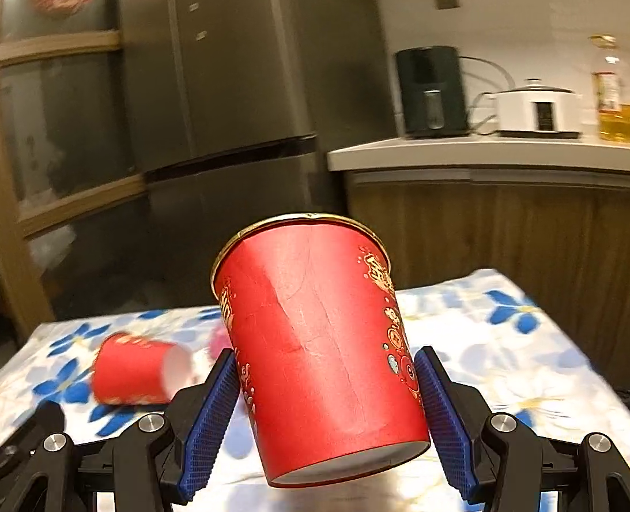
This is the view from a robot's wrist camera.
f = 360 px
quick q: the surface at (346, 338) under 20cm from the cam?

yes

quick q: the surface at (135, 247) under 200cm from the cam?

yes

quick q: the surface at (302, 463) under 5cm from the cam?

no

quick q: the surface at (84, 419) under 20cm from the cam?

no

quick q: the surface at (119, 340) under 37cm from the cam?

yes

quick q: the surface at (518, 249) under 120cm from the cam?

yes

